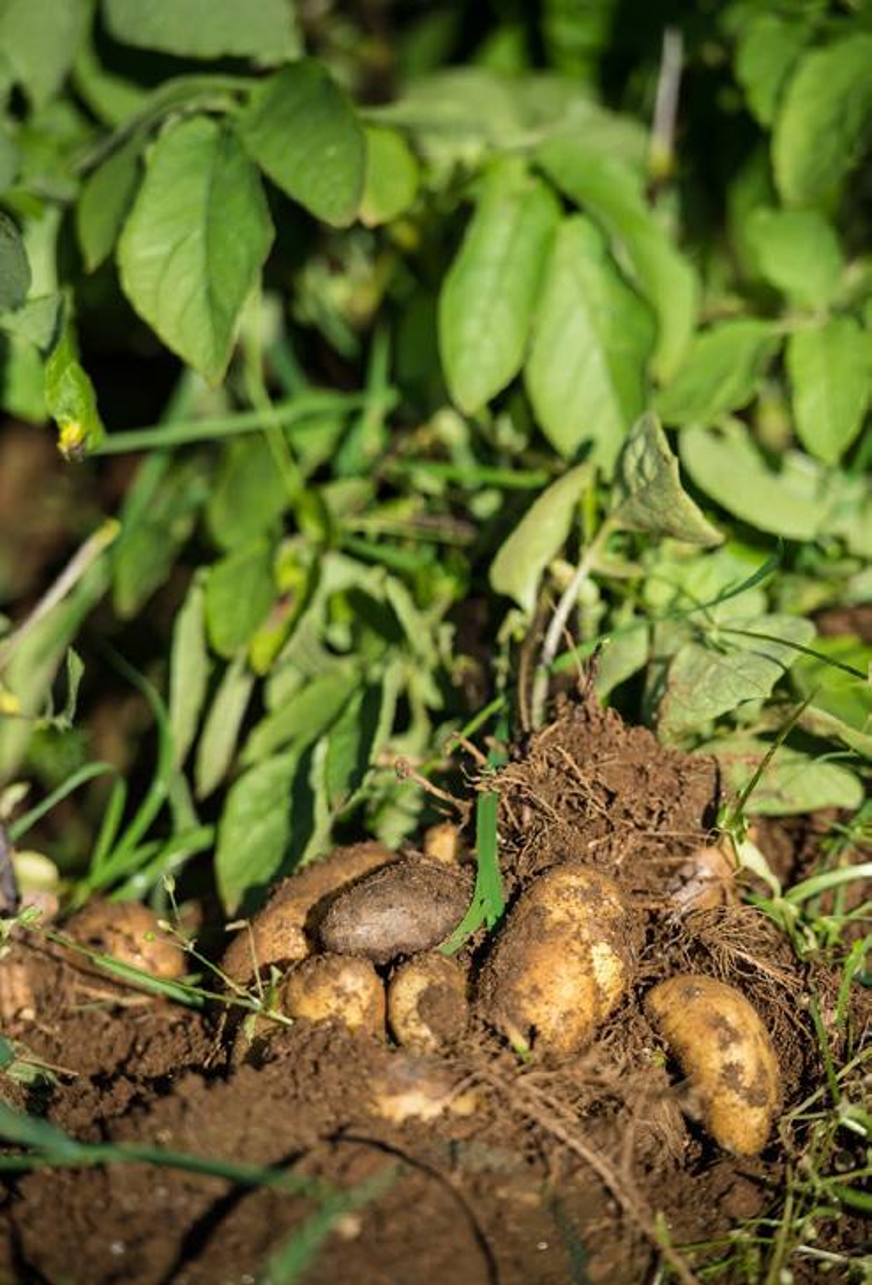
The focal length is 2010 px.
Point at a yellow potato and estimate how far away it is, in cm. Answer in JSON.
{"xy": [560, 961], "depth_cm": 85.7}
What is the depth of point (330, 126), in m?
0.999
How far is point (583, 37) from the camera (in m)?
1.263
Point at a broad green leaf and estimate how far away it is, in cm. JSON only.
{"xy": [196, 240], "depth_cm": 100.6}
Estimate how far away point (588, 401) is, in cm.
106.1
